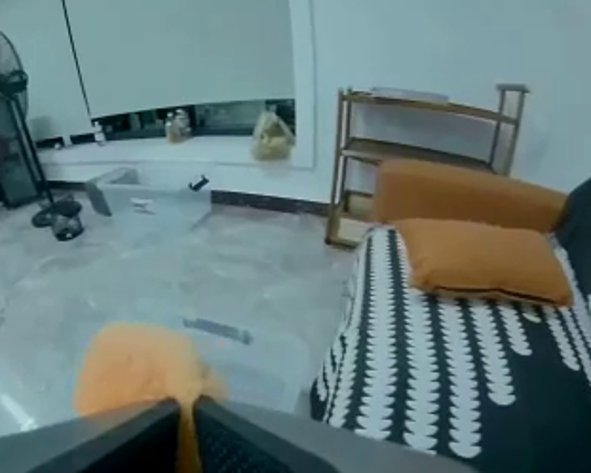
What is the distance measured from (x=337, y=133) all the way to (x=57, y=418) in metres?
1.433

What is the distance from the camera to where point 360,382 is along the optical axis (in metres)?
0.436

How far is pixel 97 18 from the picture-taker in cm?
144.8

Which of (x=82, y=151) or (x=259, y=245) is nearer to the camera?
(x=259, y=245)

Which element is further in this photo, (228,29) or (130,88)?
(130,88)

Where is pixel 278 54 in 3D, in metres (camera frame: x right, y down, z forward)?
(-0.034, -0.971, 1.450)

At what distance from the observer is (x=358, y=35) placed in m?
1.215

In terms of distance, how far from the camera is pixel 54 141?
6.993 ft

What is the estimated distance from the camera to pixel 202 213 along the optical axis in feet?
5.476

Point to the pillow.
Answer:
[135, 365]

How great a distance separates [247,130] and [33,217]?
70.13 inches

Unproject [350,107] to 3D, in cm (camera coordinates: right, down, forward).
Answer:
(28.0, -59.7, 136.6)

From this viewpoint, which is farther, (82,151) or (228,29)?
(82,151)

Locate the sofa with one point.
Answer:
[474, 369]

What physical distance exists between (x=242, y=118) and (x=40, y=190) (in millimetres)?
2038

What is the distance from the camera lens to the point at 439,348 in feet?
1.566

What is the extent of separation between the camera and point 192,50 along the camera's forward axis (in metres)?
1.507

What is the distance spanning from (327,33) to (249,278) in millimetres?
1157

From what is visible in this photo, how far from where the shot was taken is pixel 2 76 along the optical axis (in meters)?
1.066
